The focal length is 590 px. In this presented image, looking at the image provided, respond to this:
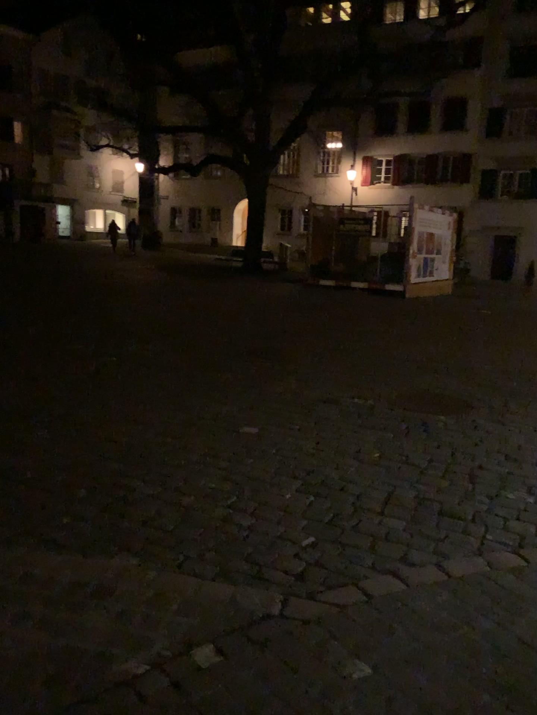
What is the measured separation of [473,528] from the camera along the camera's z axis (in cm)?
303

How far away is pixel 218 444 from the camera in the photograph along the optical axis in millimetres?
4109

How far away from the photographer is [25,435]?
4059mm

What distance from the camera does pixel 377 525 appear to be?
3064mm

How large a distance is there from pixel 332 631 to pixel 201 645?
1.59 ft

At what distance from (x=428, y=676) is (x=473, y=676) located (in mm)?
151

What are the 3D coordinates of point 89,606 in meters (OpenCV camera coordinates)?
(-0.68, 0.99, 2.29)

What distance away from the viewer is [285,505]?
3264mm

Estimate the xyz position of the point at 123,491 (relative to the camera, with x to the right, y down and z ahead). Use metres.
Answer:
(-0.81, 0.79, 3.31)

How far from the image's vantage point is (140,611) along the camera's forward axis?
2271mm

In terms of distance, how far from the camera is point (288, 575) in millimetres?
2590

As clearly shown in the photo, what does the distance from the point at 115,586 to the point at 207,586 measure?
0.38 metres

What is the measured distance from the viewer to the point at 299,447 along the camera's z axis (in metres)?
4.14

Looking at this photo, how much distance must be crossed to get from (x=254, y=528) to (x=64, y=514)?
0.97 m

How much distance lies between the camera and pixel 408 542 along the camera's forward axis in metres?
2.89

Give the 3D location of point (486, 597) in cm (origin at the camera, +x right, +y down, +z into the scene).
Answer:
(89, 101, 242)

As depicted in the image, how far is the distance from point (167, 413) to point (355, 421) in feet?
4.88
